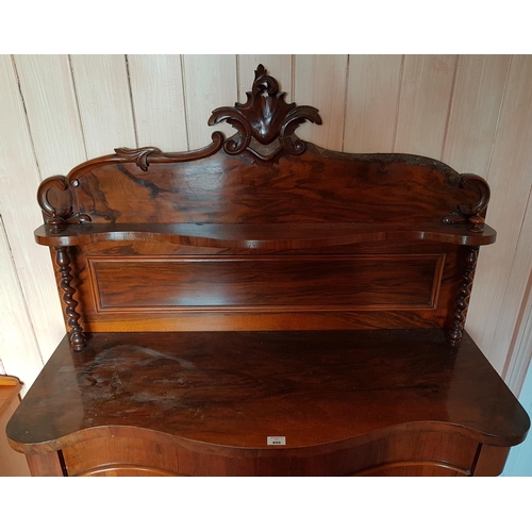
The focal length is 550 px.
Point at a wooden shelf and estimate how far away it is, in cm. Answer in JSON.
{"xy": [262, 233], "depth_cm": 126.4}
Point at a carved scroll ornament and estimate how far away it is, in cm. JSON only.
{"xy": [265, 121], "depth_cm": 126.6}
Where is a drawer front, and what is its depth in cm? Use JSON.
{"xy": [277, 461], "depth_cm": 116.2}
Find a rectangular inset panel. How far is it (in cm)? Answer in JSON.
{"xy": [266, 283], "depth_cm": 141.1}
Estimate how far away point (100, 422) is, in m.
1.172
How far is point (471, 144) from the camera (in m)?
1.319
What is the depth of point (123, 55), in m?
1.231
